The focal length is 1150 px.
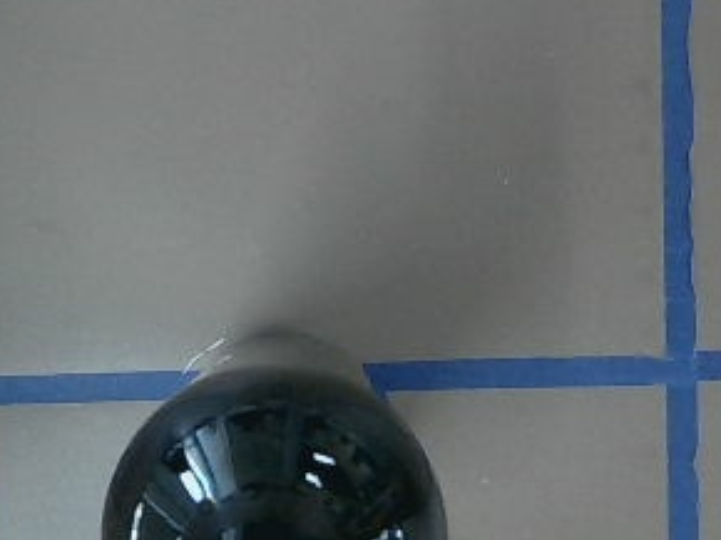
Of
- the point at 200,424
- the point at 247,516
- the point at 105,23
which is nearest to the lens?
the point at 247,516

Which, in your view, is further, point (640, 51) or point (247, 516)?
point (640, 51)

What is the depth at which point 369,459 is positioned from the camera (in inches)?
9.08

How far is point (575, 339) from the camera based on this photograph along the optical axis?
38.8 cm

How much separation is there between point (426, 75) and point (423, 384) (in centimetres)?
10.2

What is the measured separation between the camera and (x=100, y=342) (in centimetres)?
38.3

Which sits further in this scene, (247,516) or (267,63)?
(267,63)

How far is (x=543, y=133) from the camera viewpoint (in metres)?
0.386

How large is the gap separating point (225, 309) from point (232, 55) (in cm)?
8.5

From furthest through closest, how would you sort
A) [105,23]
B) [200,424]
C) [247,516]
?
[105,23], [200,424], [247,516]

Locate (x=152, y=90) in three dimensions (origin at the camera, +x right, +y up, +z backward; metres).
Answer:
(-0.069, 0.060, -0.382)

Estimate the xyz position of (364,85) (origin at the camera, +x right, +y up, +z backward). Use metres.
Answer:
(0.001, 0.061, -0.384)

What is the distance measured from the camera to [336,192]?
38.4 cm

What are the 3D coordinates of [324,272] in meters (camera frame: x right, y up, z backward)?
(-0.012, -0.001, -0.385)

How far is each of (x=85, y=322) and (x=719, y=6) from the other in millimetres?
231

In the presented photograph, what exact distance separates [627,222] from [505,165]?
44 mm

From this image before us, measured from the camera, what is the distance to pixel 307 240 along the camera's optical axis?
0.385 m

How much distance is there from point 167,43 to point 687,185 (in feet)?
0.579

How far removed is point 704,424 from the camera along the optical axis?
1.280 feet

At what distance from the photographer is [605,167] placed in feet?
1.268

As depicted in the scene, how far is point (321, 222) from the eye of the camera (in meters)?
0.385
